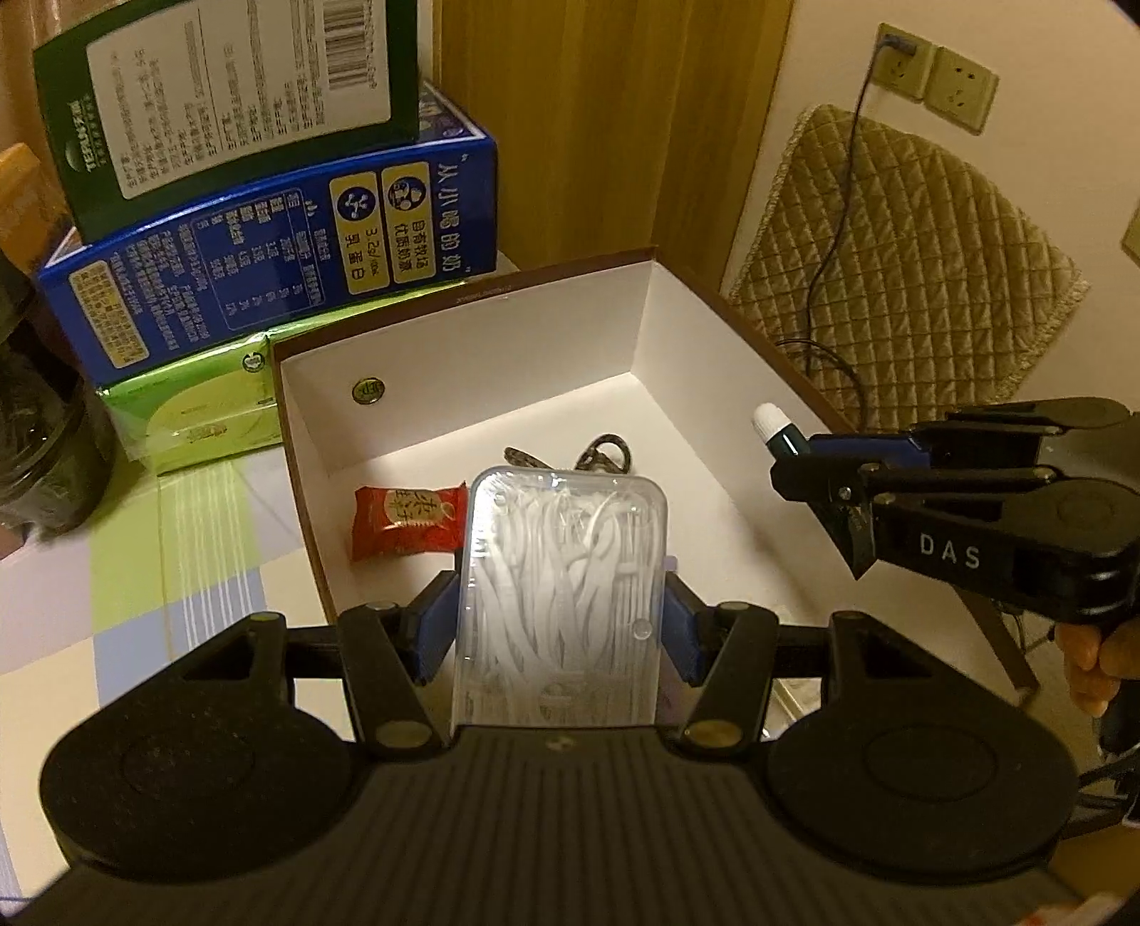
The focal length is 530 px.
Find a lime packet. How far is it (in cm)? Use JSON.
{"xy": [192, 413], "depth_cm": 28.5}
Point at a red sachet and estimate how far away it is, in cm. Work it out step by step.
Pixel: (405, 519)
Edge pixels: (408, 489), (409, 555)
Size in the image = √((409 - 408)² + (555 - 489)²) = 66 px
Real size ≈ 3.8 cm
Depth = focal length · real size / size in the image = 530 · 3.8 / 66 = 30.5 cm
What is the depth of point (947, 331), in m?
0.489
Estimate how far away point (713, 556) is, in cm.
31.7
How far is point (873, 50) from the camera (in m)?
0.434
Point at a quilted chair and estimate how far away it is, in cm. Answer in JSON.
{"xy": [905, 278], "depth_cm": 51.5}
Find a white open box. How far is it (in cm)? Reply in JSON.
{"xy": [456, 371], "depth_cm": 32.0}
